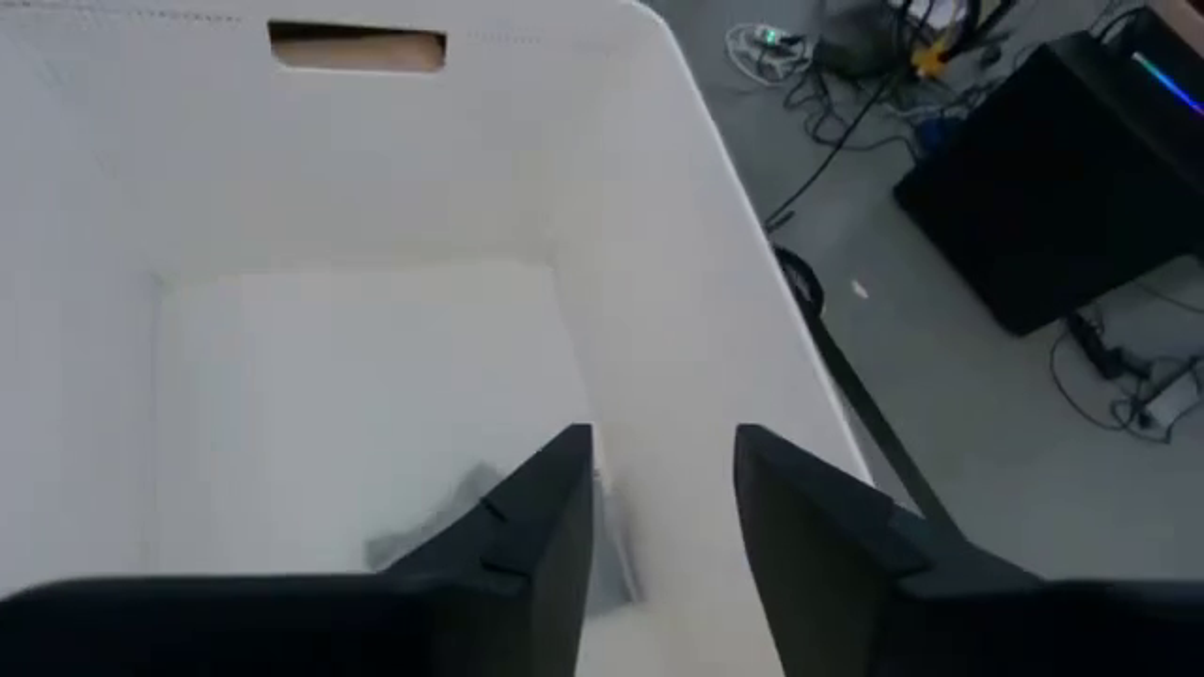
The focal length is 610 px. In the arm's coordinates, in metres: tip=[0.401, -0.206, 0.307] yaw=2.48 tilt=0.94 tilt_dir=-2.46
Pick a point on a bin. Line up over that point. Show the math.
Bin: at (362, 271)
Going straight down, the gripper lands at: (468, 626)
Error right in the image ≈ -0.107 m
Error up in the image ≈ 0.234 m
Image right, in the arm's axes = (cos(yaw), sin(yaw)) = (cos(2.48), sin(2.48)) = (-0.789, 0.614)
Image up, in the arm's axes = (-sin(yaw), cos(yaw)) = (-0.614, -0.789)
Move = error right · image right + error up · image up = -0.107 · (-0.789, 0.614) + 0.234 · (-0.614, -0.789) = (-0.059, -0.250) m
New position = tip + move = (0.401, -0.206) + (-0.059, -0.250) = (0.342, -0.456) m
Distance to move = √((-0.059)² + (-0.250)²) = 0.257 m
Lined up to begin with (within 0.02 m)? 0.257 ≥ 0.02, so no
